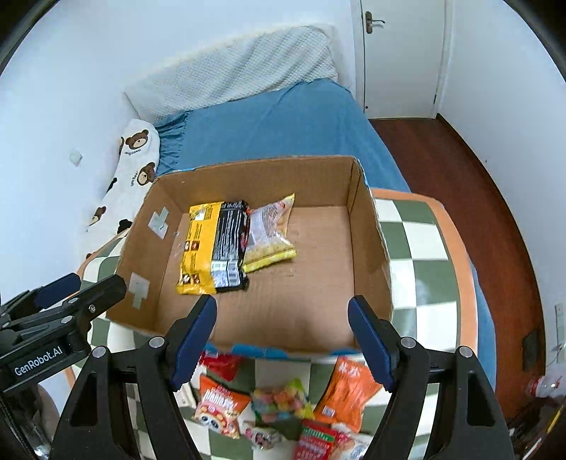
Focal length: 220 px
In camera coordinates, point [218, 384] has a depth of 10in.
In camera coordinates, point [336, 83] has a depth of 45in.
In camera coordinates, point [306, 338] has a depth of 11in.
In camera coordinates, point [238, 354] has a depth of 7in.
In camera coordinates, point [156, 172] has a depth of 42in.
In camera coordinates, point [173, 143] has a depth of 45in.
